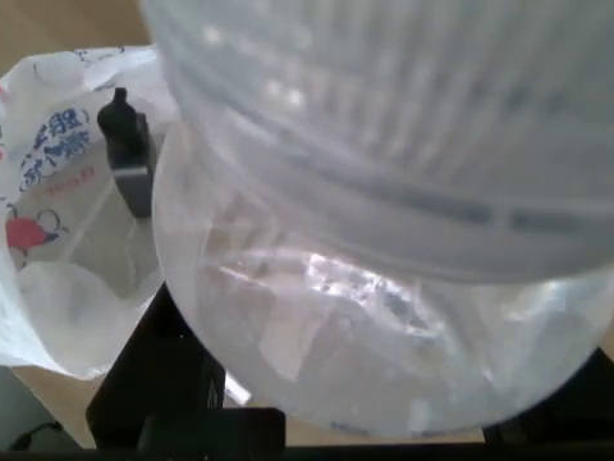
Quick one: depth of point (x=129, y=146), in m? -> Depth: 0.364m.
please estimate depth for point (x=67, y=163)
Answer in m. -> It's 0.423m away.
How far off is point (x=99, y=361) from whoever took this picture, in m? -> Estimated at 0.342m.
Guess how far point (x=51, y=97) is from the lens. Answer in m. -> It's roughly 0.371m from the lens.
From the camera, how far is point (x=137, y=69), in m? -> Point (x=137, y=69) sits about 0.357m away.
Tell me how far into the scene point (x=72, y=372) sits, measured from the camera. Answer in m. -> 0.327m or so.
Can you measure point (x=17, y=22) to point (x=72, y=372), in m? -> Estimated: 0.420m.
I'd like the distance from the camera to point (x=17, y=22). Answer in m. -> 0.480m.
